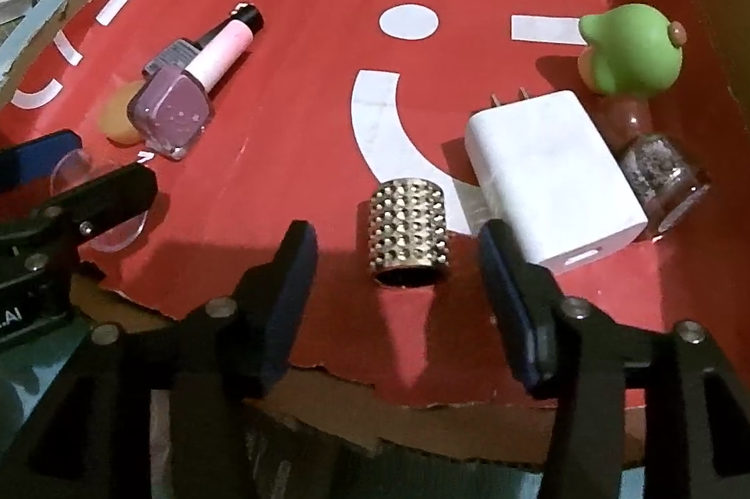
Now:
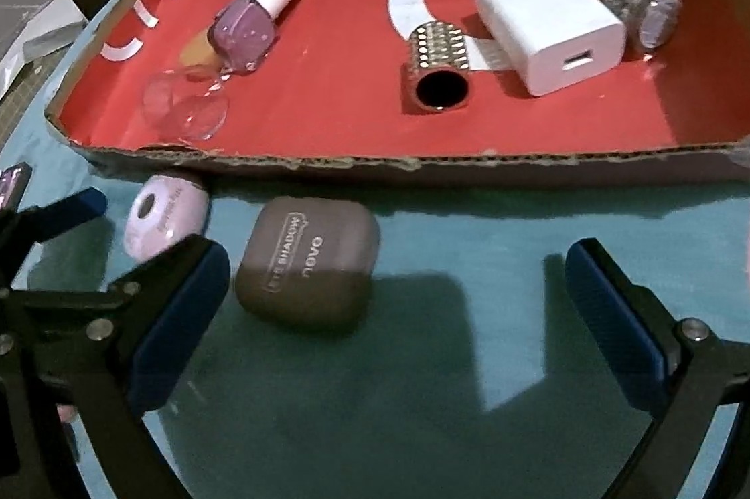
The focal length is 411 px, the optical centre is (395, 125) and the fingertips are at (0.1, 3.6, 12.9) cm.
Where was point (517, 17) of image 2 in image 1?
[520, 191]
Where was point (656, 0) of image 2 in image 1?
[693, 193]
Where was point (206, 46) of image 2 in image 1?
[126, 121]
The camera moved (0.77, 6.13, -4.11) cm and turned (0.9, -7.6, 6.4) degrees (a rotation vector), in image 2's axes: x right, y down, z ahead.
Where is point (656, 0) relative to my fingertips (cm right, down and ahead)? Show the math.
In image 1: (693, 193)
Lens distortion: too large to triangulate
Depth by eye ≈ 13.4 cm
Right of the camera ≈ 10.4 cm
Down from the camera ≈ -5.0 cm
Offset = (right, down, depth) - fingertips = (10.4, -5.0, 13.4) - (0.1, 3.6, 12.9) = (10.3, -8.6, 0.5) cm
Would the fingertips close on that exact spot? no
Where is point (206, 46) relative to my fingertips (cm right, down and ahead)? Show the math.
In image 1: (126, 121)
Lens distortion: too large to triangulate
Depth by eye ≈ 24.0 cm
Right of the camera ≈ -12.1 cm
Down from the camera ≈ -5.1 cm
Offset = (right, down, depth) - fingertips = (-12.1, -5.1, 24.0) - (0.1, 3.6, 12.9) = (-12.2, -8.7, 11.1) cm
Would the fingertips close on that exact spot? no
